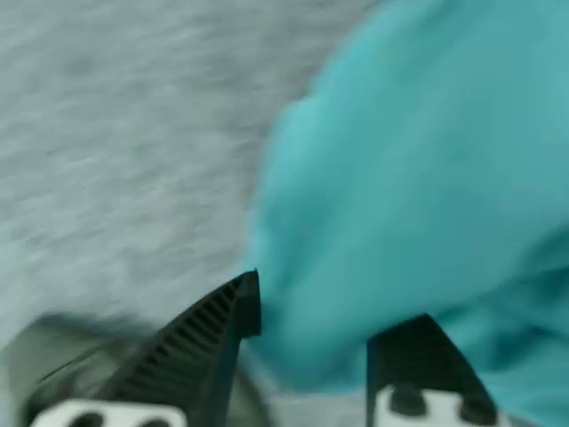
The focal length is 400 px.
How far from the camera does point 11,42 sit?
201 mm

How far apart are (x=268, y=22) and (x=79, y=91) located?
0.10m

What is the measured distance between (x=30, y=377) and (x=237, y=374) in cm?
10.3

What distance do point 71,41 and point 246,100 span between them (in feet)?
0.31

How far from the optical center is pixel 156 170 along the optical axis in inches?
7.47

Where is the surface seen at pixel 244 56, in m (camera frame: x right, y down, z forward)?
(-0.017, -0.070, 0.178)

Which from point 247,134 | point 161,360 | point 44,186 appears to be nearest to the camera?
point 161,360

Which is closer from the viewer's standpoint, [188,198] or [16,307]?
[188,198]

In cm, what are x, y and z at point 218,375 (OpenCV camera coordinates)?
(-1.5, 3.7, 9.2)

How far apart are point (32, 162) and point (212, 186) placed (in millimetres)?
97

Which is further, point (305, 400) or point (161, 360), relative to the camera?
point (305, 400)

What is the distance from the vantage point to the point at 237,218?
183mm

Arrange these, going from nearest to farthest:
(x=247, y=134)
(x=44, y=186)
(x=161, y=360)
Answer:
(x=161, y=360)
(x=247, y=134)
(x=44, y=186)

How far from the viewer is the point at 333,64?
171 millimetres

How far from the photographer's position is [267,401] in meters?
0.19

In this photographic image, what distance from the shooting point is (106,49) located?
191 millimetres

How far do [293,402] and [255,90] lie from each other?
0.466 ft

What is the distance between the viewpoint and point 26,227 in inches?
8.17

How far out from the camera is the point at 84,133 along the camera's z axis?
0.645ft

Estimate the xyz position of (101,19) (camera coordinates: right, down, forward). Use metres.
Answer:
(-0.085, -0.092, 0.190)

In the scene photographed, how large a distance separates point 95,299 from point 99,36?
127 millimetres

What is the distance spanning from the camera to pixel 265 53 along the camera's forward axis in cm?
17.6
